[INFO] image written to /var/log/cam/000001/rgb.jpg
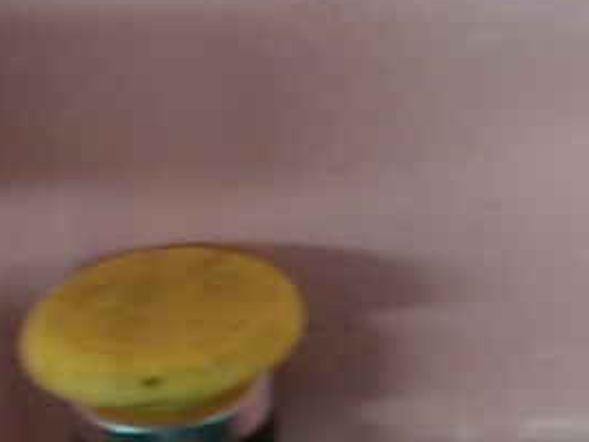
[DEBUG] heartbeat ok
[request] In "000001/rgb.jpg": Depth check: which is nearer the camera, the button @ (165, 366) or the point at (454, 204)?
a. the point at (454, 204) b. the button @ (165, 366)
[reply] b
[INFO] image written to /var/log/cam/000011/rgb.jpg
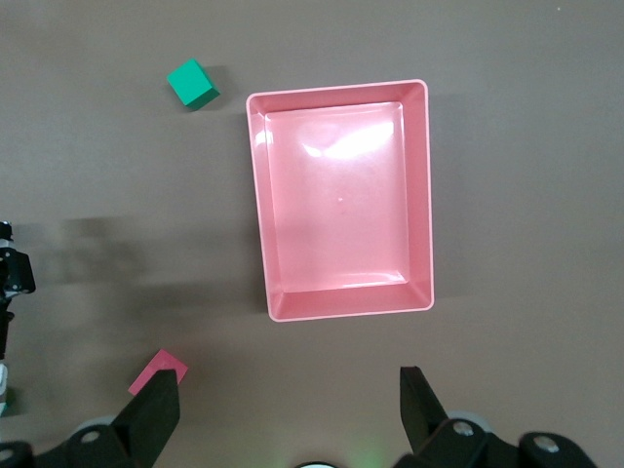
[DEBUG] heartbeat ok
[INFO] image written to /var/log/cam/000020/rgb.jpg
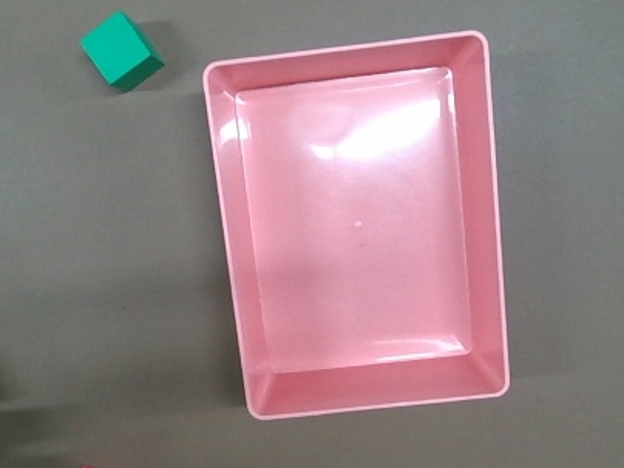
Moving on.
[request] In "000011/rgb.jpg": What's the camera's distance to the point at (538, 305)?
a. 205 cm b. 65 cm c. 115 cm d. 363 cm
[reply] b
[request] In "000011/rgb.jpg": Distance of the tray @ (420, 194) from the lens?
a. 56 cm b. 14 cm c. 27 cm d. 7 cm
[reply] a
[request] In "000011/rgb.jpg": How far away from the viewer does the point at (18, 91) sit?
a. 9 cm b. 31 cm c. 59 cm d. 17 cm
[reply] c
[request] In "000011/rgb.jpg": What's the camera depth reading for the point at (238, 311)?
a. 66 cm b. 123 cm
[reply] a
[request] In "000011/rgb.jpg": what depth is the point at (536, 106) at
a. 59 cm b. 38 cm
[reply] a
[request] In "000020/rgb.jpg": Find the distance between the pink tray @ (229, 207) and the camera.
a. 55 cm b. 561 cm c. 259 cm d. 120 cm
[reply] a
